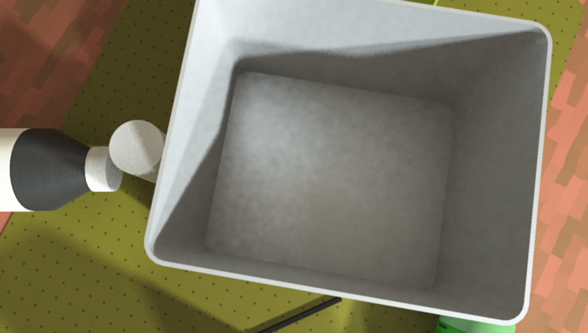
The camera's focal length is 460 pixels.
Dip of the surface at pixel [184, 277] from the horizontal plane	0°
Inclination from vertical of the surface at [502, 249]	0°
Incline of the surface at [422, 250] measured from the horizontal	0°
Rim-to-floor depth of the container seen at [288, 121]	127 mm
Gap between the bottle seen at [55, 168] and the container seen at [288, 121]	59 mm
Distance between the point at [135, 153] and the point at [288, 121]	111 mm
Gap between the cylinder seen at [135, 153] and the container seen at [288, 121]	25 mm
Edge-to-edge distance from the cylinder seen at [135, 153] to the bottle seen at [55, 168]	5 mm
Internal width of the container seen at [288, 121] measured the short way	135 mm
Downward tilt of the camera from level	81°
